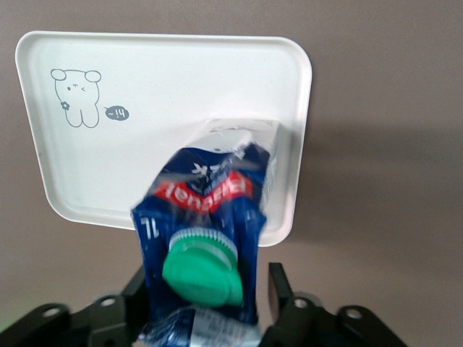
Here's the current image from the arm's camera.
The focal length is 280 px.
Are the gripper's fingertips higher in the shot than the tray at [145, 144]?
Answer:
No.
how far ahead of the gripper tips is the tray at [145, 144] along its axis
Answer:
It's 0.164 meters.
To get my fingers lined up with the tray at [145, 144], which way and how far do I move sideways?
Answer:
Something like 0.088 meters left.
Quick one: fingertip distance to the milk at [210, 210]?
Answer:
It's 0.068 meters.
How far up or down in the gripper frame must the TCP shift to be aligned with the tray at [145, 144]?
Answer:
It's 0.075 meters up.
